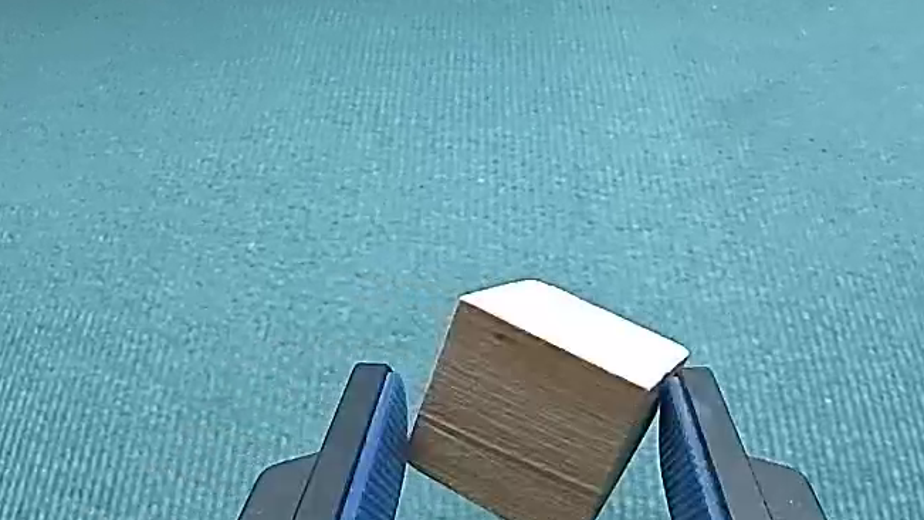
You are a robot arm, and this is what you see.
Edge to edge, the wooden block near (537, 407) spans 3.0 centimeters.
From where the picture was taken, the wooden block near (537, 407) is about 11.6 centimeters away.
